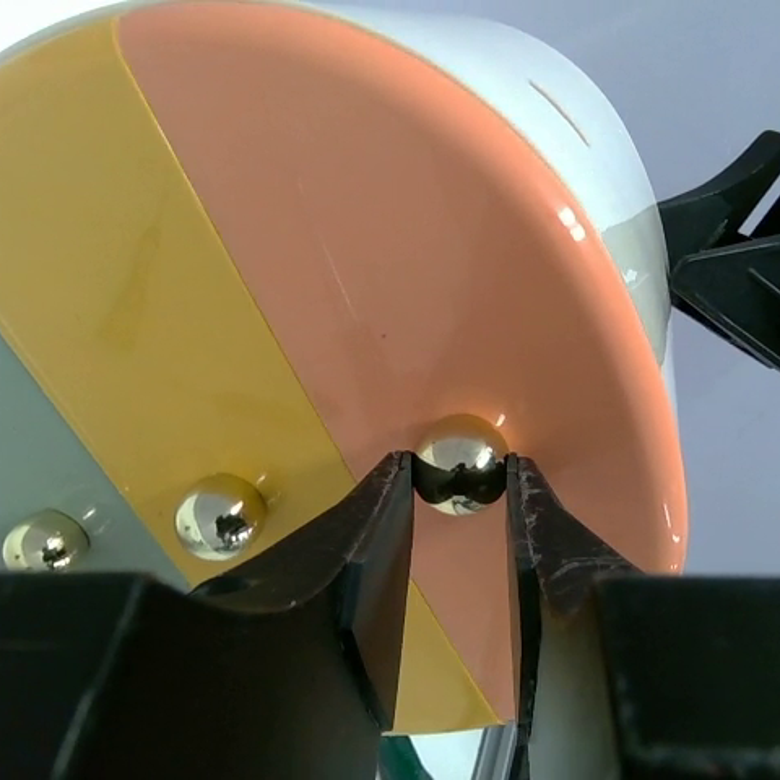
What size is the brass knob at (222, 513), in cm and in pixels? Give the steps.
True size: about 2.3 cm
Edges: (188, 548), (253, 484)
Apparent size = sqrt((253 - 188)^2 + (548 - 484)^2) = 91 px
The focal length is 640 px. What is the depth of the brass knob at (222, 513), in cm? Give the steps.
Distance from the camera = focal length * true size / apparent size = 640 * 2.3 / 91 = 16.2 cm
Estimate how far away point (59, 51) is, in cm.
12.9
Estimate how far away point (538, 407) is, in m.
0.14
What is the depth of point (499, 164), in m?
0.12
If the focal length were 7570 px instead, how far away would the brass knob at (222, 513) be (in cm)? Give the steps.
Distance from the camera = focal length * true size / apparent size = 7570 * 2.3 / 91 = 191.3 cm
